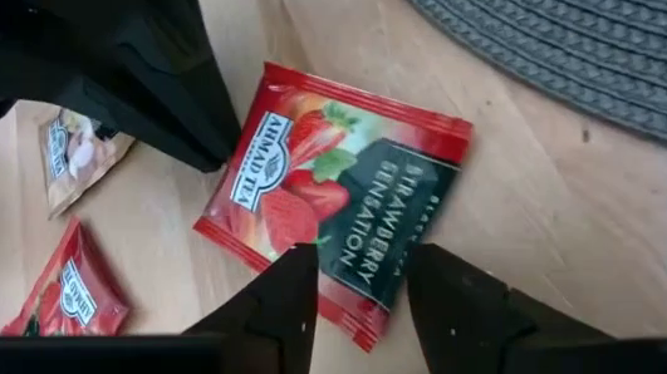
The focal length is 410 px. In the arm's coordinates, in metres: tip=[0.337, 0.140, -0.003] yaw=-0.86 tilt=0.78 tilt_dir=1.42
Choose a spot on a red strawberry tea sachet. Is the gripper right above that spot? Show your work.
Red strawberry tea sachet: at (334, 193)
Spot straight below the gripper: (370, 252)
Gap right in the image ≈ -0.011 m
Gap up in the image ≈ 0.018 m
Image right, in the arm's axes = (cos(yaw), sin(yaw)) = (cos(-0.86), sin(-0.86)) = (0.652, -0.758)
Image up, in the arm's axes = (-sin(yaw), cos(yaw)) = (0.758, 0.652)
Move = gap right × image right + gap up × image up = -0.011 × (0.652, -0.758) + 0.018 × (0.758, 0.652) = (0.006, 0.020) m
Goal = tip + move = (0.337, 0.140) + (0.006, 0.020) = (0.343, 0.160) m
Distance to move = √(0.006² + 0.020²) = 0.021 m
Lined up (within 0.02 m)? 0.021 ≥ 0.02, so no
